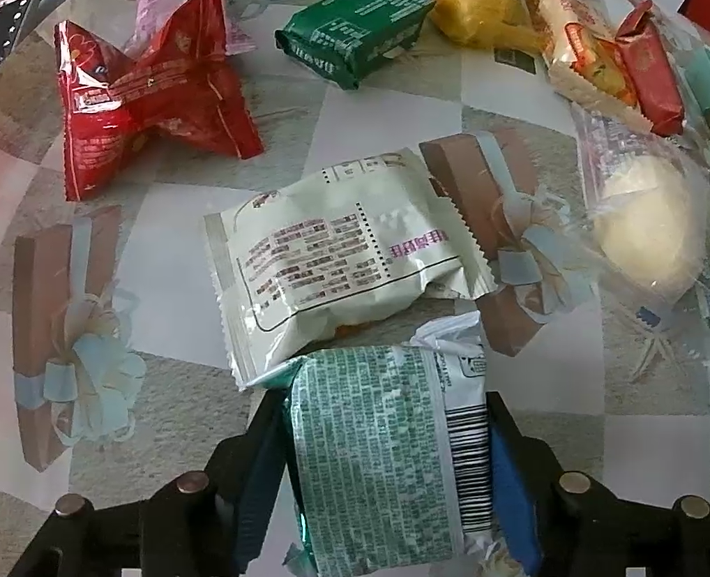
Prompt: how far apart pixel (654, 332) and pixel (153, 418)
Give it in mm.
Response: 190 millimetres

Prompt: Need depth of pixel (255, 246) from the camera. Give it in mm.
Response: 132 millimetres

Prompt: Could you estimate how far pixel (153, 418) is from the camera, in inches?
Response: 4.8 inches

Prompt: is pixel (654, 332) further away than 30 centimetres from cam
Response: No

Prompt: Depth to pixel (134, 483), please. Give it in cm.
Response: 11.4 centimetres

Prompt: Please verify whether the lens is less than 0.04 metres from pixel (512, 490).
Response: No

